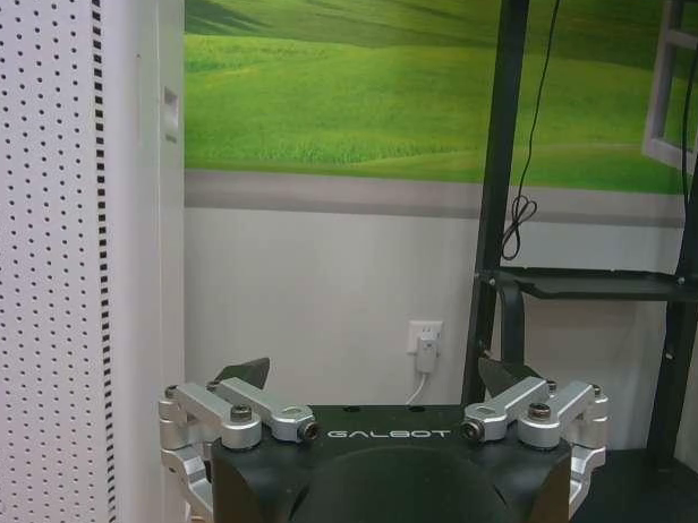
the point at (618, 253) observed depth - 113.1 centimetres
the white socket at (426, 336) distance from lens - 109.9 centimetres
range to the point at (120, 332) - 52.1 centimetres
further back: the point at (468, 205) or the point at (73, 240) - The point at (468, 205)
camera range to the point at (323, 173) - 102.2 centimetres
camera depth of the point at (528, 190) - 107.9 centimetres
